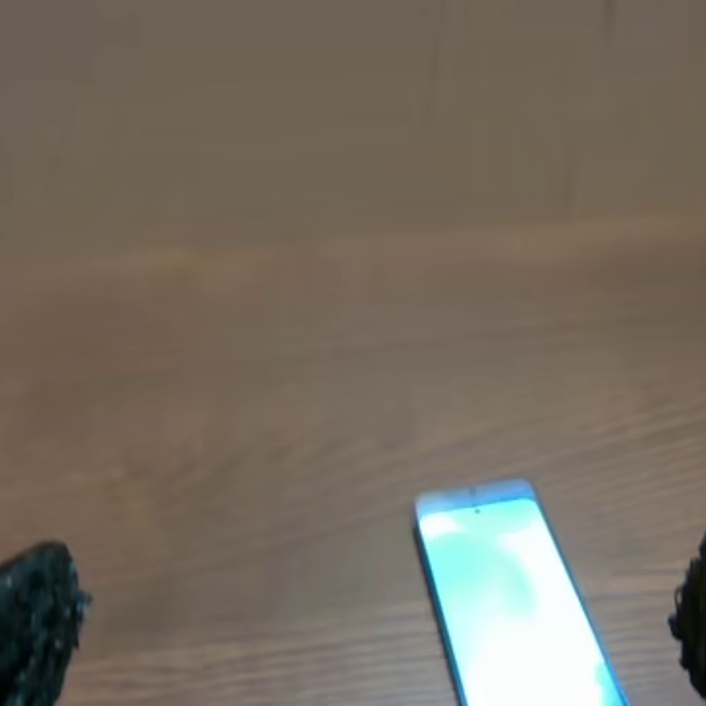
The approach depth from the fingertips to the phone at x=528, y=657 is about 144 millimetres.
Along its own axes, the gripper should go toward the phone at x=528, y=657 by 67 millimetres to the right and 199 millimetres down.
